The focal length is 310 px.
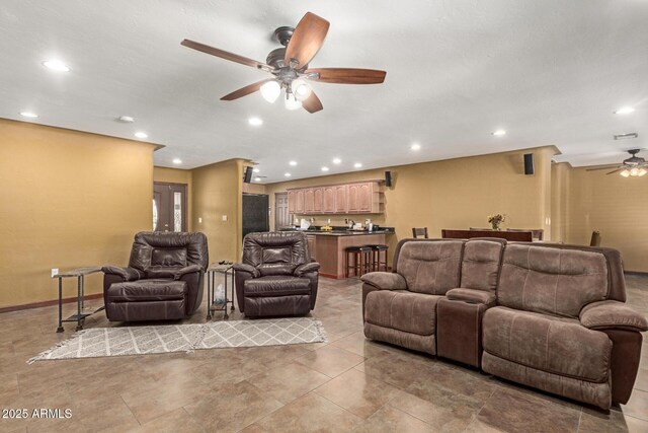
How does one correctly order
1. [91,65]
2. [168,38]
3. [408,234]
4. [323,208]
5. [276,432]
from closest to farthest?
[276,432]
[168,38]
[91,65]
[408,234]
[323,208]

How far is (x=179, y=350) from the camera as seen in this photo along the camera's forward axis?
3049 millimetres

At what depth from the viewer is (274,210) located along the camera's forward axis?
11664 millimetres

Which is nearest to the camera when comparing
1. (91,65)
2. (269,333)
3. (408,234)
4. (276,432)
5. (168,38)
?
(276,432)

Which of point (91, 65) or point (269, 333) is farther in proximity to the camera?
point (269, 333)

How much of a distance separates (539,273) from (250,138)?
443cm

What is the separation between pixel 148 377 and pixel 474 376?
105 inches

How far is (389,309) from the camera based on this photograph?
3105mm

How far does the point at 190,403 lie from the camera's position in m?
2.20

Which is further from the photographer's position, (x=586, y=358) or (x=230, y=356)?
(x=230, y=356)

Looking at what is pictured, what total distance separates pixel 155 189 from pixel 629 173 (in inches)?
432

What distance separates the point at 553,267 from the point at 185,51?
3.57 meters

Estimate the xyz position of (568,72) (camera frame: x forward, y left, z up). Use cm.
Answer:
(287, -224, 132)

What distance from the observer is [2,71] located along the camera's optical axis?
2869 mm

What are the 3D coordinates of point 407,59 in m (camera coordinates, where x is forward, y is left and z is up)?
(2.65, -0.71, 1.33)

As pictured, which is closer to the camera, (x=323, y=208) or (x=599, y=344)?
(x=599, y=344)

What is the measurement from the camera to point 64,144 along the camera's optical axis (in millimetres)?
4750

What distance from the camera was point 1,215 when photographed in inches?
169

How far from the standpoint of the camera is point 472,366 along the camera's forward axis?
2.72 m

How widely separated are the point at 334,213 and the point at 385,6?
752 centimetres

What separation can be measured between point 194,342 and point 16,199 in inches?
139

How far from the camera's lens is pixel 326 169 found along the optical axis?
872 centimetres

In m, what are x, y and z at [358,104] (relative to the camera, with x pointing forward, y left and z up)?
(3.71, -0.41, 1.32)
